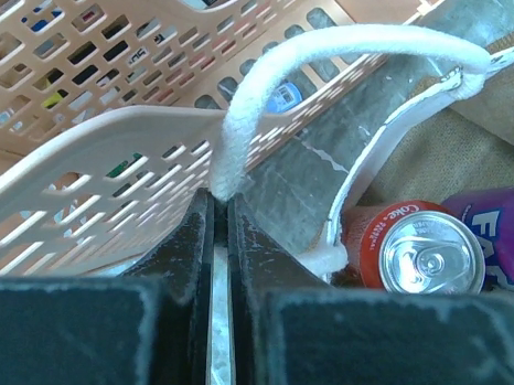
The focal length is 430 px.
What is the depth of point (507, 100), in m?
0.251
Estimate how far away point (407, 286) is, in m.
0.219
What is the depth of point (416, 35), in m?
0.143
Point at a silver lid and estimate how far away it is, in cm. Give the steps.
Pixel: (431, 253)
Edges: (381, 252), (481, 252)
Apparent size = 481 − 381 = 100 px
Real size ≈ 5.0 cm
Depth = focal length × real size / apparent size = 430 × 5.0 / 100 = 21.5 cm
